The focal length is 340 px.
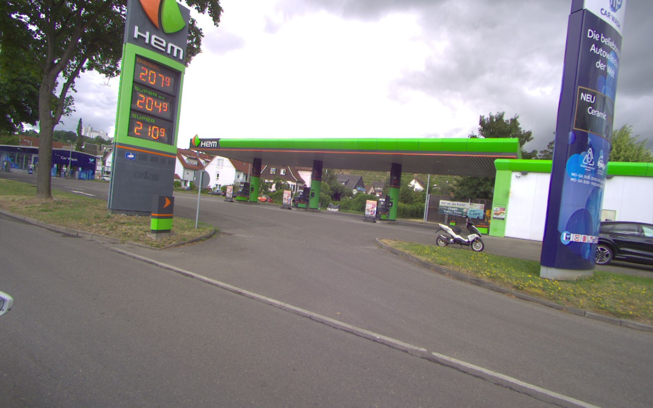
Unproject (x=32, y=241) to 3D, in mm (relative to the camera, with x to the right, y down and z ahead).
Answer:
(-6549, 605, 7447)

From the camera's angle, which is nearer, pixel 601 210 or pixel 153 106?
pixel 601 210

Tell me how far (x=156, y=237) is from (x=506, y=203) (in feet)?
56.5

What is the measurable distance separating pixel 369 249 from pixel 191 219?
22.4 feet

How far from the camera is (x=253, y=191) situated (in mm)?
34178

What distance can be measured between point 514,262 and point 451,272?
2634 mm

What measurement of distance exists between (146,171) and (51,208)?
3.66 meters

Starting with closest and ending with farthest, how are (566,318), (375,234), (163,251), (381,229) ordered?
1. (566,318)
2. (163,251)
3. (375,234)
4. (381,229)

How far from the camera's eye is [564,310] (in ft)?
21.5

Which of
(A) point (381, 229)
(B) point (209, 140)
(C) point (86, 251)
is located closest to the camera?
(C) point (86, 251)

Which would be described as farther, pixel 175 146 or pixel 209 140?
pixel 209 140

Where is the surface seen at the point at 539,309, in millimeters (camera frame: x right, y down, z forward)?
(4101, 1796, 6513)

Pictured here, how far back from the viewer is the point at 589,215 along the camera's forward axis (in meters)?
8.32

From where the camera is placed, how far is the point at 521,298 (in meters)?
7.12

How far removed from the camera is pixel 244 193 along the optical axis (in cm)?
3296

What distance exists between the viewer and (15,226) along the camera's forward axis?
9.11 metres

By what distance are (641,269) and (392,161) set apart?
51.1 ft

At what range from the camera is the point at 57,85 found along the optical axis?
51.4 ft

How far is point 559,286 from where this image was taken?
7.53 meters

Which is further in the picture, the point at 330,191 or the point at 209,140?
the point at 330,191

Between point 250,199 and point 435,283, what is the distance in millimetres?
28508

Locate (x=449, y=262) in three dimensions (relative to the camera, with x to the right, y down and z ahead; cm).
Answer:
(332, 130, 919)

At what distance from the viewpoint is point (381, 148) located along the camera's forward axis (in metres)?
22.3
